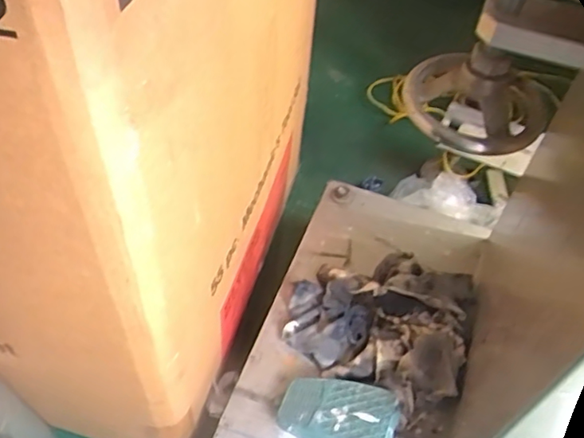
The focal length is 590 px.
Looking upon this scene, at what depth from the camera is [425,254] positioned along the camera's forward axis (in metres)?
0.730

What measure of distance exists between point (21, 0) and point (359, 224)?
596 millimetres

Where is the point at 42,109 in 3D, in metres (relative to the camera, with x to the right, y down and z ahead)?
(-0.110, -0.048, 0.260)

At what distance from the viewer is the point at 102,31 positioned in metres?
0.240

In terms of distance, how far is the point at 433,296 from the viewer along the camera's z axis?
625mm

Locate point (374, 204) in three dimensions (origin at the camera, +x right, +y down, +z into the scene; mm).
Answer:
(115, -20, 816)

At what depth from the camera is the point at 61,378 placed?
0.528 meters

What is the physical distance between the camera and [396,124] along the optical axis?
1.070 metres

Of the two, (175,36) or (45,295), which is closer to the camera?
(175,36)

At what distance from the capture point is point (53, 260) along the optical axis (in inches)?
14.23

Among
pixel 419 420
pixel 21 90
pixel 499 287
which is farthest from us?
pixel 499 287

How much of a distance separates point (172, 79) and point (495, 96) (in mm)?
203

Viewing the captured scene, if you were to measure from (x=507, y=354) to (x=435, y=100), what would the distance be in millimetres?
321

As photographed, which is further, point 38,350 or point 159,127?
point 38,350

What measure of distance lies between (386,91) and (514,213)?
1.268 ft

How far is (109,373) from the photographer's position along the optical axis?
486 millimetres

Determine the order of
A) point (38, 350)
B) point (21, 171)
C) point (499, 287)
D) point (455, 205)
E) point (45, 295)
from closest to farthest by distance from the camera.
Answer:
1. point (21, 171)
2. point (45, 295)
3. point (38, 350)
4. point (499, 287)
5. point (455, 205)

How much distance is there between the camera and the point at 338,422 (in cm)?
56.0

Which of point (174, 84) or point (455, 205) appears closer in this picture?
point (174, 84)

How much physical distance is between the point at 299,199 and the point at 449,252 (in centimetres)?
32.6

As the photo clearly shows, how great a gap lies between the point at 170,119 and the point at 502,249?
51.1 centimetres

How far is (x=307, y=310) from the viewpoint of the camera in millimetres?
680

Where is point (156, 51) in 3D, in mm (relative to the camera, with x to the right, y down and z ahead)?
(-66, -82, 288)
